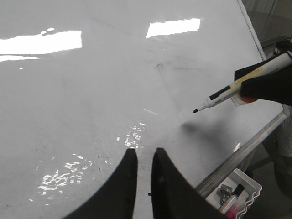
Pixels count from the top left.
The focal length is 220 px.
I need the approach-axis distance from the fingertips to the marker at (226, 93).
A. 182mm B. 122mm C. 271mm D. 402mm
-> A. 182mm
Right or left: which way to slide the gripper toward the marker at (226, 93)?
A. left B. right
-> B. right
